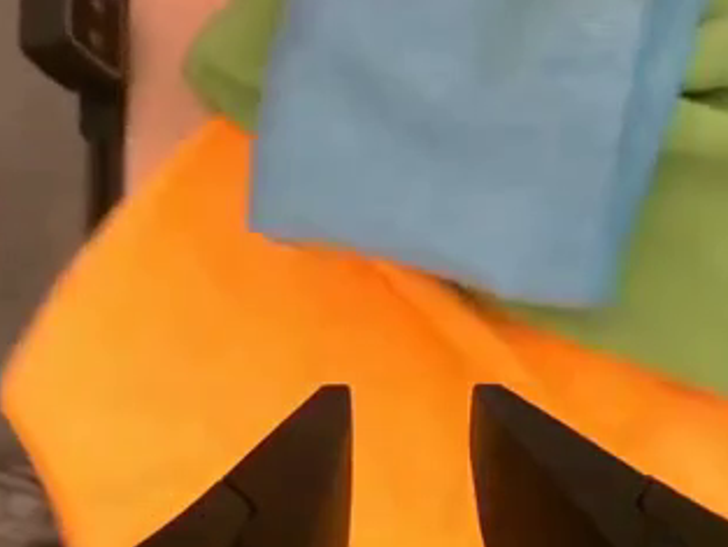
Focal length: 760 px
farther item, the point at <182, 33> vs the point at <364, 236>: the point at <182, 33>
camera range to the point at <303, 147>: 28cm
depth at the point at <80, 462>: 32cm
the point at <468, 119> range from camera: 28cm
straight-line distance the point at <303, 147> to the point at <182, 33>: 13cm
